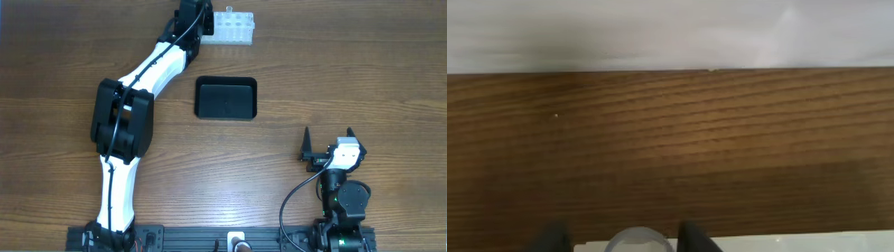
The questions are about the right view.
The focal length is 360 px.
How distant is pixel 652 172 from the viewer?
0.762 ft

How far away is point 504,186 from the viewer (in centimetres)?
21.2

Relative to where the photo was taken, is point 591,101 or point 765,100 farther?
point 765,100

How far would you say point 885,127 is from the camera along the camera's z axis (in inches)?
10.98

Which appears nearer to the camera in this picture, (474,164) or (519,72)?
(474,164)

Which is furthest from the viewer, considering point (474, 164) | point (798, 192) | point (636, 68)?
point (636, 68)

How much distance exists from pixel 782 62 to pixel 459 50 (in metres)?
0.236

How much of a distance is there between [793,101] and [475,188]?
0.226 metres

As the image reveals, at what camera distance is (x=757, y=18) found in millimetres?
245

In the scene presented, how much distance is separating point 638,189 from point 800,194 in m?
0.101

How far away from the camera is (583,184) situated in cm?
22.1

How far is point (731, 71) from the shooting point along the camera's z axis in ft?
0.934

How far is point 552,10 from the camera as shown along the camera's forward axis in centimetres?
21.4

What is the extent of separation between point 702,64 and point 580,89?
93mm

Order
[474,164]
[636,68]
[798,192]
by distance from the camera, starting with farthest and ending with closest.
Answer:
1. [636,68]
2. [798,192]
3. [474,164]

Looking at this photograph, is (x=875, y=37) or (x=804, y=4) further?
(x=875, y=37)

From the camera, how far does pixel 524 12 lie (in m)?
0.212

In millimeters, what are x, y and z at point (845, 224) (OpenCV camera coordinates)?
(103, 59, 235)

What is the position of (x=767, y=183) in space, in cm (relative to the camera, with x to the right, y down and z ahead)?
(6.0, 3.6, 24.1)

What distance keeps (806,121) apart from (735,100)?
0.169ft

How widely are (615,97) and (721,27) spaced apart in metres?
0.086

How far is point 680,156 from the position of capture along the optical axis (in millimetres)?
241

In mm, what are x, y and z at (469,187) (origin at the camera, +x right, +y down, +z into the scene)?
(-122, 38, 208)
